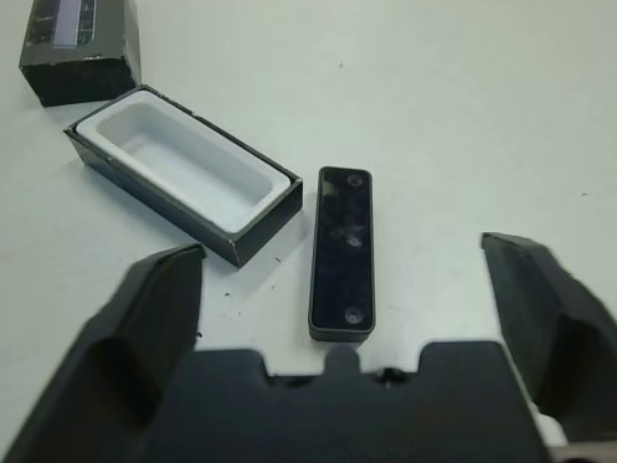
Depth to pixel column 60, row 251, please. Pixel column 60, row 251 lies at roughly 17.9 centimetres from the camera.
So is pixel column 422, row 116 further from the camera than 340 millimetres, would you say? No
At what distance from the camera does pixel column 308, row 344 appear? From where the picture was taken, pixel column 308, row 344 is about 15.6 centimetres away.
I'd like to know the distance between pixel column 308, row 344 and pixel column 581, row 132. A straight line from pixel column 308, row 344 to pixel column 581, row 132 would be 24.7 centimetres long.
